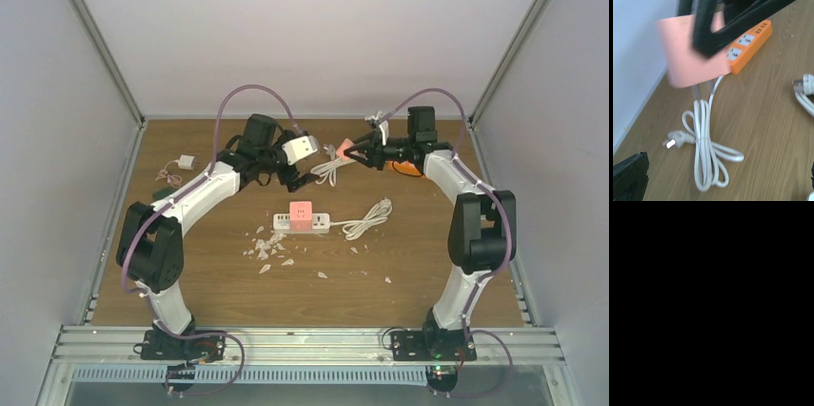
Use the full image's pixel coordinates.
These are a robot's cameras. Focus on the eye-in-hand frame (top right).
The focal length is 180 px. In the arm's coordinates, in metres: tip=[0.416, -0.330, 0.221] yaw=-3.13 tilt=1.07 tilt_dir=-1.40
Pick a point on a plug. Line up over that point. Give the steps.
Plug: at (678, 137)
Where the gripper would land: (770, 198)
Gap right in the image ≈ -0.155 m
Gap up in the image ≈ 0.107 m
Image right, in the arm's axes = (cos(yaw), sin(yaw)) = (cos(-3.13), sin(-3.13)) = (-1.000, -0.012)
Image up, in the arm's axes = (-sin(yaw), cos(yaw)) = (0.012, -1.000)
Move = gap right * image right + gap up * image up = -0.155 * (-1.000, -0.012) + 0.107 * (0.012, -1.000) = (0.156, -0.105) m
Goal = tip + move = (0.416, -0.330) + (0.156, -0.105) = (0.572, -0.435) m
Length of the move = sqrt(0.156^2 + (-0.105)^2) = 0.188 m
Lined up to begin with (within 0.02 m)? 0.188 >= 0.02, so no
